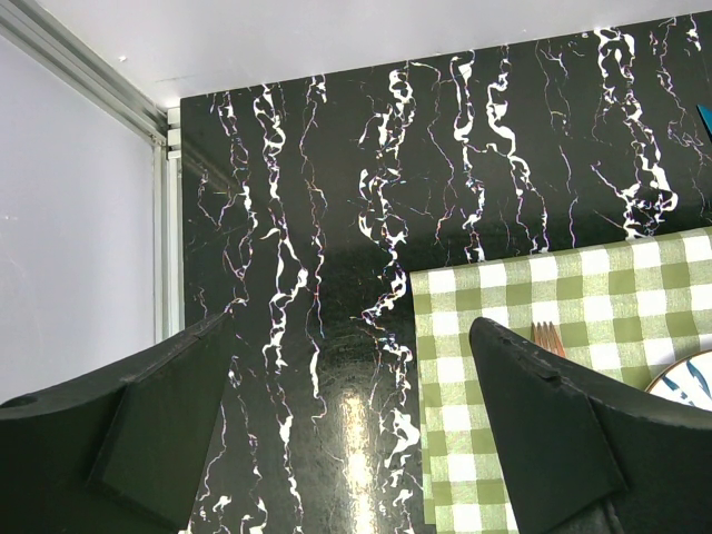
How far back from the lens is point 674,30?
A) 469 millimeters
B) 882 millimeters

A

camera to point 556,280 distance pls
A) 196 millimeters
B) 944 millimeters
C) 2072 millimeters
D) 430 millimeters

D

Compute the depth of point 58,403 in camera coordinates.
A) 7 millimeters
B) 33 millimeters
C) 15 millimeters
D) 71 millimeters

D

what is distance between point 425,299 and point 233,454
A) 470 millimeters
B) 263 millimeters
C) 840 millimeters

B

